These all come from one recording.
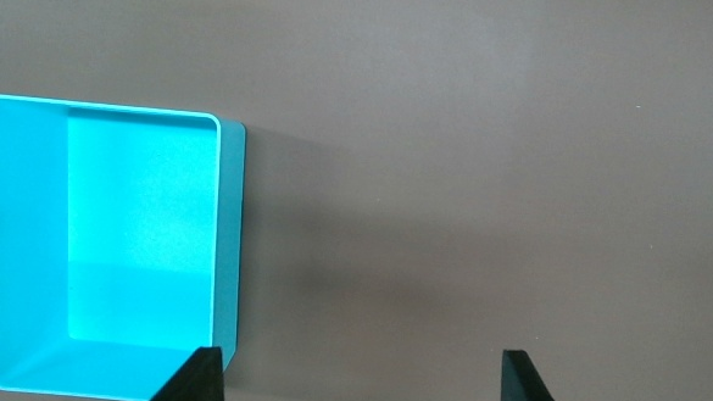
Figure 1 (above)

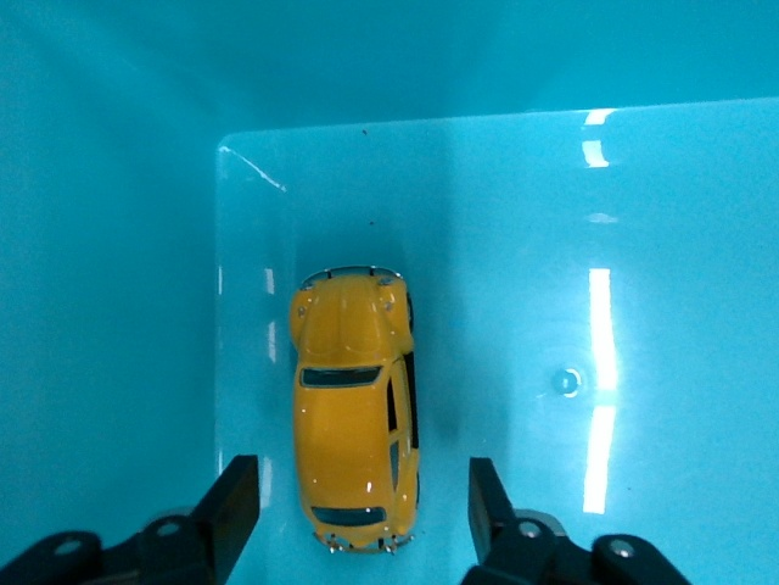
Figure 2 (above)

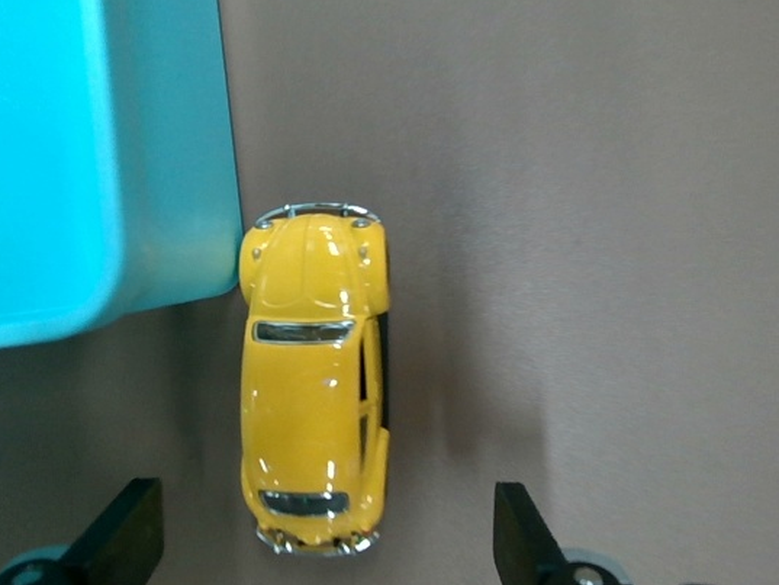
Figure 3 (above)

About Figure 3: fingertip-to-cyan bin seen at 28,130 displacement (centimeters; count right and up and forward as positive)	[-11.5, 11.4, 5.2]
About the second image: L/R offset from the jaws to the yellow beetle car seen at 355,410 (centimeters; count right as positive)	-0.3
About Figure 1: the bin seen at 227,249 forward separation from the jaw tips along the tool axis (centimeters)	37.1
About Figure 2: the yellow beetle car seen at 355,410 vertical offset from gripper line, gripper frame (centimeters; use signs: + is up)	2.5
